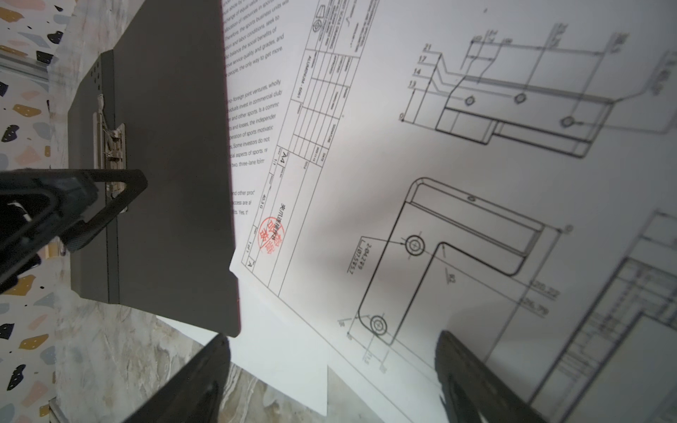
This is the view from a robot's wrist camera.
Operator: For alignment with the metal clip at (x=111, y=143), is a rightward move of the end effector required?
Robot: No
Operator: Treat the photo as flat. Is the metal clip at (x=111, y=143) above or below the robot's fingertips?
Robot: In the photo, the metal clip at (x=111, y=143) is above the robot's fingertips.
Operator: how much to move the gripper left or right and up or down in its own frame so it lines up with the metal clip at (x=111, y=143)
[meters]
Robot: Move 0.267 m left and 0.025 m up.
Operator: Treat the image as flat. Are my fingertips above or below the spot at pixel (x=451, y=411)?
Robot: The fingertips appear above the spot at pixel (x=451, y=411) in the image.
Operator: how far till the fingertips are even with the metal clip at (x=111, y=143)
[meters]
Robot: Estimated 0.232 m.
